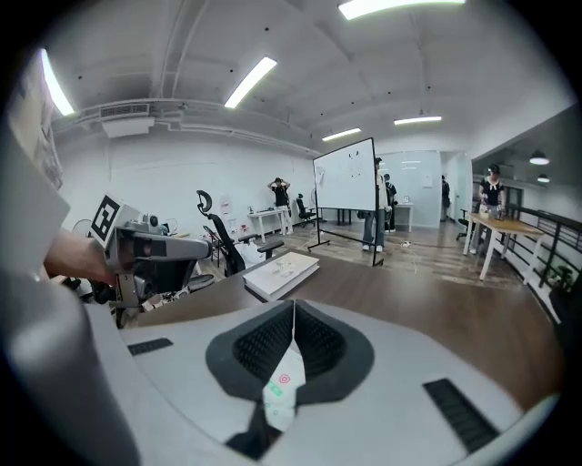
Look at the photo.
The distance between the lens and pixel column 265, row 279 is 46.0 centimetres.
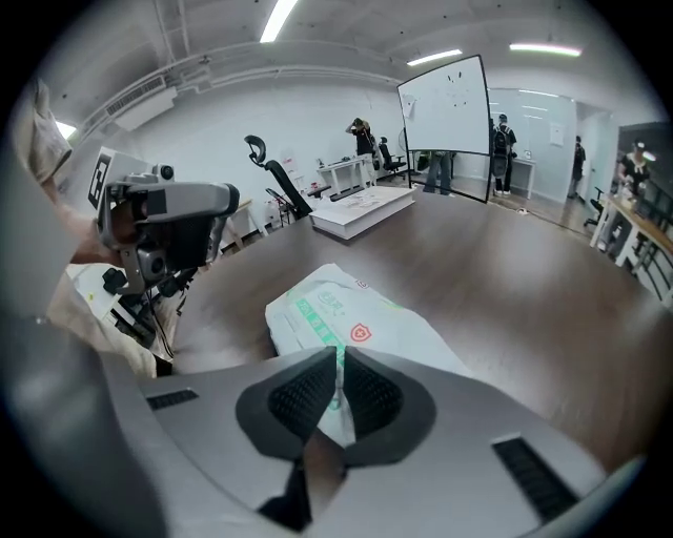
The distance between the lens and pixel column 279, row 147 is 248.4 centimetres.
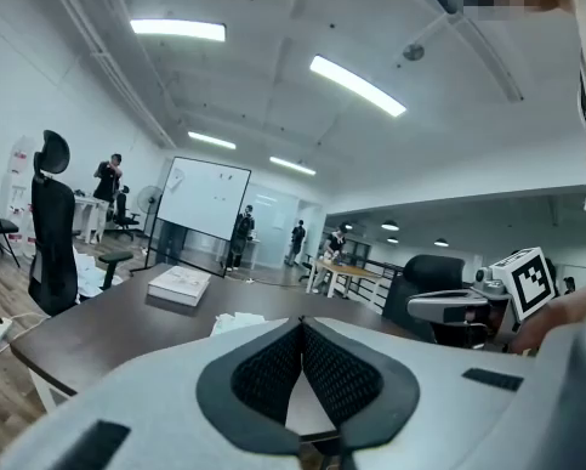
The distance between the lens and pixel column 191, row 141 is 496.5 centimetres.
